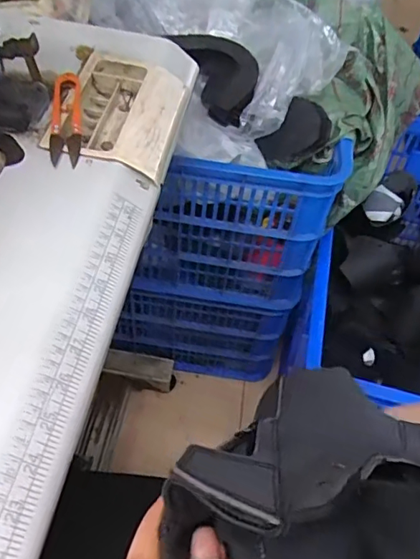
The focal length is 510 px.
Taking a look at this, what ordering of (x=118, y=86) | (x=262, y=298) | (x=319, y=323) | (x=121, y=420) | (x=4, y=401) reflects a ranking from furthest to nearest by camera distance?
(x=121, y=420) > (x=262, y=298) > (x=319, y=323) > (x=118, y=86) > (x=4, y=401)

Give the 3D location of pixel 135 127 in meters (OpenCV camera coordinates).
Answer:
(-0.067, -0.137, 0.455)

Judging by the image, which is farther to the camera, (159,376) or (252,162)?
(159,376)

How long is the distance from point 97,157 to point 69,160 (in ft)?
0.08

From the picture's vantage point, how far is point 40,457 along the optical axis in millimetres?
303

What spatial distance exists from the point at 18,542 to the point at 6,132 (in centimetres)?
32.0

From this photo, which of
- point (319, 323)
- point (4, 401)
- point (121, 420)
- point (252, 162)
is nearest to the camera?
point (4, 401)

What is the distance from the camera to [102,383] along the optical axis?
994 mm

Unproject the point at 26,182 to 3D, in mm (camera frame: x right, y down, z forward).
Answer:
(-148, -78, 408)

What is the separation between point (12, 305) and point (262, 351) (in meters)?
0.70

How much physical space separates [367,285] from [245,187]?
486 millimetres

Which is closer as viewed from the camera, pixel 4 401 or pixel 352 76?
pixel 4 401

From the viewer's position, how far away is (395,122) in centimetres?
79.0

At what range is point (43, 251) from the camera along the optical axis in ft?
1.21

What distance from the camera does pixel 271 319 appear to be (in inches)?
35.62

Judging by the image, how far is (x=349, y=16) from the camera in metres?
0.75

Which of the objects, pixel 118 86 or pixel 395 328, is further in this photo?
pixel 395 328

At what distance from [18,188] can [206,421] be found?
784 millimetres

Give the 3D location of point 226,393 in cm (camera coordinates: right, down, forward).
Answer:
(3.6, 24.1, 109.0)

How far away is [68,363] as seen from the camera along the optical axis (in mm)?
336

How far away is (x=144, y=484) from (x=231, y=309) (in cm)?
42.8

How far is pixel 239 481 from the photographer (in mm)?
207

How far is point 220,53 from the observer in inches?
26.81
